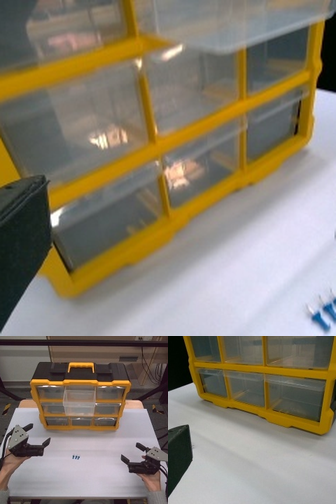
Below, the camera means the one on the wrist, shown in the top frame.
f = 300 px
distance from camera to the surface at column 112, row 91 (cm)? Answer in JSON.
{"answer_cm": 23.9}
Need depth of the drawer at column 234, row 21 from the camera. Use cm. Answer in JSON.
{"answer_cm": 17.3}
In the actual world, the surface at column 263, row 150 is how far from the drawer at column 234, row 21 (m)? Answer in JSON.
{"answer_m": 0.262}
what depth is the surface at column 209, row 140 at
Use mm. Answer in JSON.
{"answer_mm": 320}
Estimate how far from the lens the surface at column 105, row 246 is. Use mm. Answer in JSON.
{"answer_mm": 306}
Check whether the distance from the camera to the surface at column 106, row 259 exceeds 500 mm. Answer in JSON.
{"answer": false}
